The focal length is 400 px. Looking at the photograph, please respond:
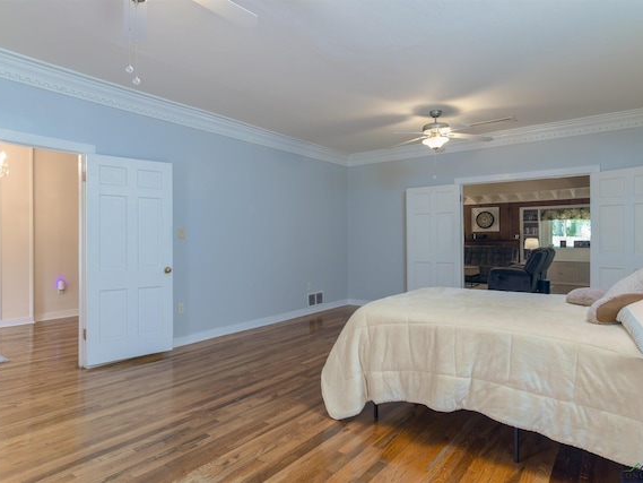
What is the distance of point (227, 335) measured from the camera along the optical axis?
4939 millimetres

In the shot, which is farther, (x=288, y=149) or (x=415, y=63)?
(x=288, y=149)

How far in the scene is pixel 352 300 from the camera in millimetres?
7145

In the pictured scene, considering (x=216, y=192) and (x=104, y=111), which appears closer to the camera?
(x=104, y=111)

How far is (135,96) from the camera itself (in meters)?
4.00

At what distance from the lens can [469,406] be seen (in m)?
2.24

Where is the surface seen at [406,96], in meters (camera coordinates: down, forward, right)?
(-1.51, 4.19, 0.88)

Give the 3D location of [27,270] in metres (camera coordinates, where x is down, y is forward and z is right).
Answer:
(0.43, 5.67, -4.28)

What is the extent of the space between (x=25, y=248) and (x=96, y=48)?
4.01 m

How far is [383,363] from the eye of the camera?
2503mm

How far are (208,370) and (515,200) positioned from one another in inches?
375

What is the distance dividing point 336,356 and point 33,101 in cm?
333

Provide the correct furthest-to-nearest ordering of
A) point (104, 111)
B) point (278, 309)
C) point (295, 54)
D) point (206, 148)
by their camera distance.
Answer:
point (278, 309) > point (206, 148) > point (104, 111) > point (295, 54)

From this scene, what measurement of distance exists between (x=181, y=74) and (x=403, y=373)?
10.2ft

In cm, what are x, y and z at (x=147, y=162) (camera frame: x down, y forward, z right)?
(-81, 402, -178)

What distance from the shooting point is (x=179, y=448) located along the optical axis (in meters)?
2.25

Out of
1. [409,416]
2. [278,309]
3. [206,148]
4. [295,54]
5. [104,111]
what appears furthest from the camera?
[278,309]

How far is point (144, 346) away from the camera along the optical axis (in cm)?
401

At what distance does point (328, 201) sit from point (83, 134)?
387cm

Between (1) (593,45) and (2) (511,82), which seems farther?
(2) (511,82)

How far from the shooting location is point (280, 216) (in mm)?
5828

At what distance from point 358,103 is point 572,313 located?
117 inches

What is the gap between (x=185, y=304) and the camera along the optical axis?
454 cm
